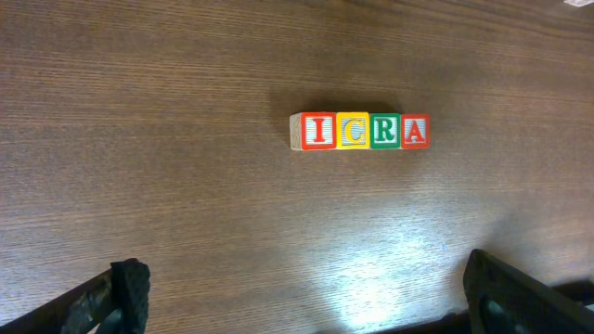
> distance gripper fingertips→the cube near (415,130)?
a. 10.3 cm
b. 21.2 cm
b
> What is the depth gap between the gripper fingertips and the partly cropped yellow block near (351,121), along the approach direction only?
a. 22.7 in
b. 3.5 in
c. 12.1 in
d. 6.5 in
d
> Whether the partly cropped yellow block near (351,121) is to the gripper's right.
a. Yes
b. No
a
